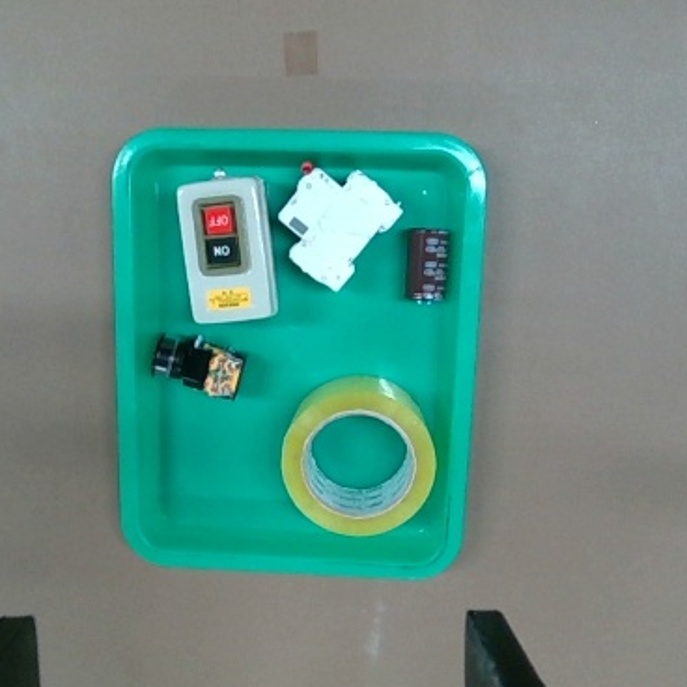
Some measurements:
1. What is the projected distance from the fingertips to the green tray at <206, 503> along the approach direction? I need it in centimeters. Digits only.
40.7
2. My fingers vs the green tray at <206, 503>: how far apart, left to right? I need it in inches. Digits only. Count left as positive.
2.6
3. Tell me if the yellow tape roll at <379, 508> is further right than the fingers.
Yes
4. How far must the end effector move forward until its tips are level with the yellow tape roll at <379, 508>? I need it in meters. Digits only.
0.357
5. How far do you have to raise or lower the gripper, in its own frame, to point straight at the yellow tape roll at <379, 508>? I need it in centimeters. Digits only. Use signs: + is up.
-8.2
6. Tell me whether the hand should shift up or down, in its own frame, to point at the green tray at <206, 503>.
down
